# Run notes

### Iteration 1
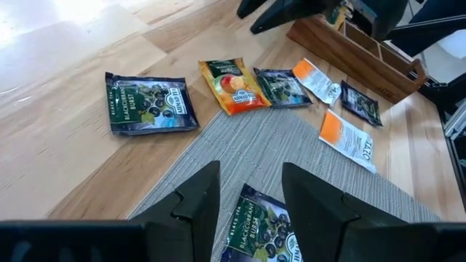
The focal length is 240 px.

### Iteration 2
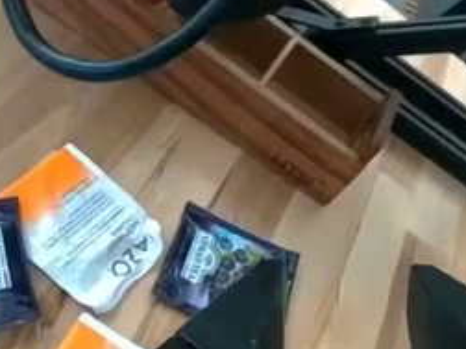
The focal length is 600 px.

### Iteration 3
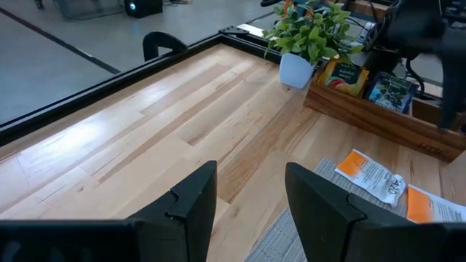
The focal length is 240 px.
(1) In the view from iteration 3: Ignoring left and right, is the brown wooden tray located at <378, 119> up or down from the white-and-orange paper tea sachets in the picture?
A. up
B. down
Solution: A.
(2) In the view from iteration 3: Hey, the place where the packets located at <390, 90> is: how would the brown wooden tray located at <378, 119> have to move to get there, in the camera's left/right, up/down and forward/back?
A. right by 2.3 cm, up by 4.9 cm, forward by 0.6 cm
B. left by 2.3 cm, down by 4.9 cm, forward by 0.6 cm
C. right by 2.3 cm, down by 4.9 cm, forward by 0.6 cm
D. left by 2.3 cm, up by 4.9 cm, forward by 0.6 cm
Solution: A.
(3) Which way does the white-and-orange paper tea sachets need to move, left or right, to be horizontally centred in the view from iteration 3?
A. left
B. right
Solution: A.
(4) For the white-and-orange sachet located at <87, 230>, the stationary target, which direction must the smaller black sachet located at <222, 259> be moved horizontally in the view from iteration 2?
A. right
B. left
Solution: B.
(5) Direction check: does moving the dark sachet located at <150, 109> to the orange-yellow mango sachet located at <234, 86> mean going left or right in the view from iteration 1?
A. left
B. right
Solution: B.
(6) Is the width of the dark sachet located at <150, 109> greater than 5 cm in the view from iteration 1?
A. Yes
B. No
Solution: A.
